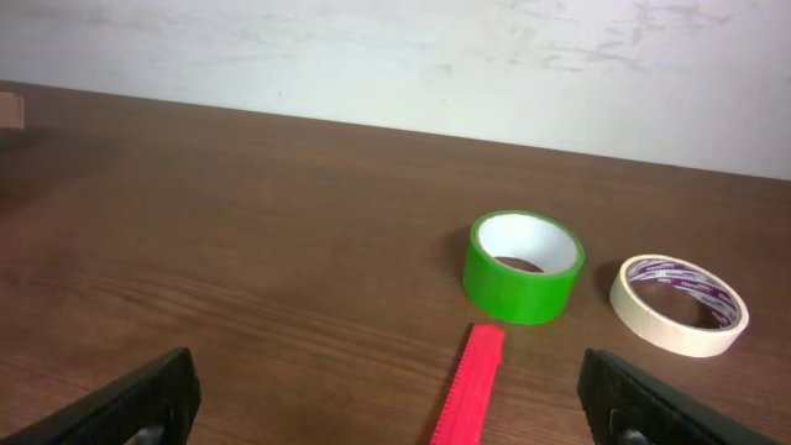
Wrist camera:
**If you packed items into a bag while scanning the picture left to right, would the white tape roll at (647, 270) go in after the green tape roll at (520, 296)?
A. yes
B. no**
A.

**After rotating the photo 90 degrees clockwise, is the green tape roll at (520, 296) lower or higher than the white tape roll at (647, 270)?
A. lower
B. higher**
B.

